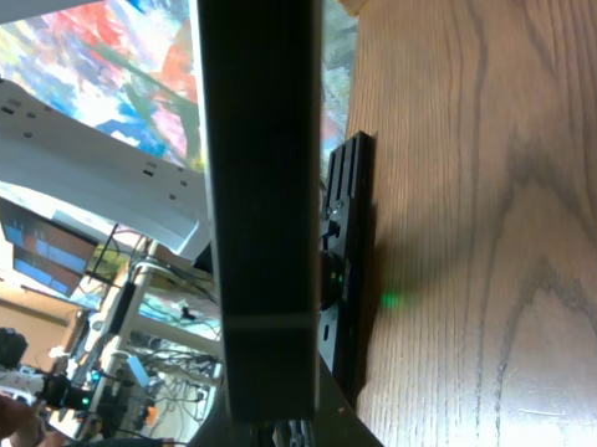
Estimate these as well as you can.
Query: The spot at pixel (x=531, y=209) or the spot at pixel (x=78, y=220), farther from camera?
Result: the spot at pixel (x=78, y=220)
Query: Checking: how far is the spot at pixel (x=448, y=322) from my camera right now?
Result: approximately 315 millimeters
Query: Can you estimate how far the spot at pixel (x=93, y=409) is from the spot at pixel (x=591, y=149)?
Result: approximately 1427 millimeters
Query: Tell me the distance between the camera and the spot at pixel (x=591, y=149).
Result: approximately 279 millimeters
